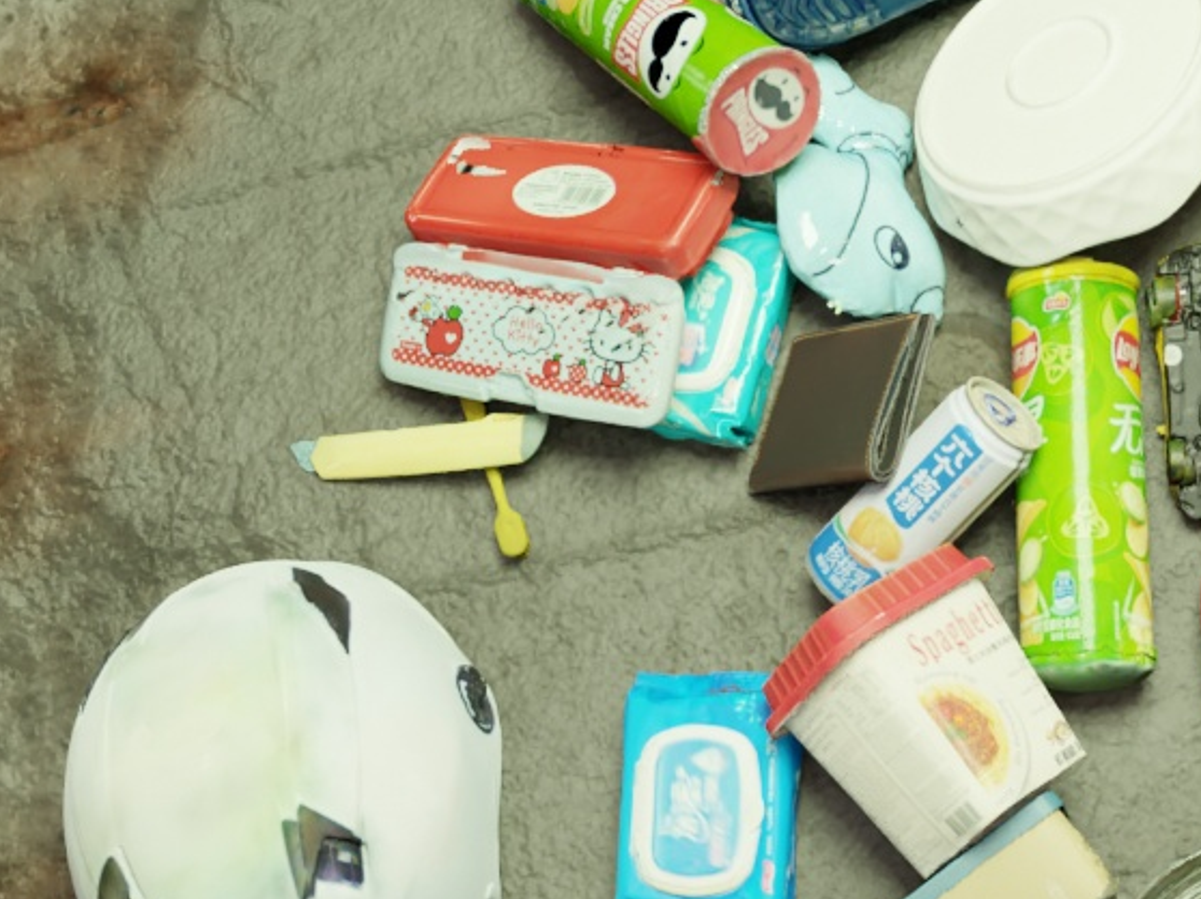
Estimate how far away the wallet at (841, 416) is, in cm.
104.5
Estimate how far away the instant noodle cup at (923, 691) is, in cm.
97.0
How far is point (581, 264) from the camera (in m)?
1.047
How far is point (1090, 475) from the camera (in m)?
0.990
